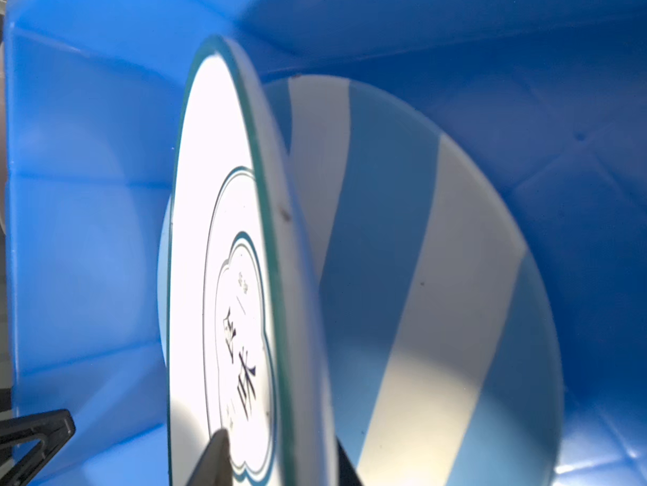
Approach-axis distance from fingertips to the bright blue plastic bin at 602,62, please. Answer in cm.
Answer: ~4 centimeters
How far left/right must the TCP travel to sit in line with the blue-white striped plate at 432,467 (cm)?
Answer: right: 6 centimeters
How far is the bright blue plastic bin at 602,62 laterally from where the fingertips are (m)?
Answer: right: 0.08 meters
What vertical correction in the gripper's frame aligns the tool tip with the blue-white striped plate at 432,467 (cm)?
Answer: down: 3 centimeters
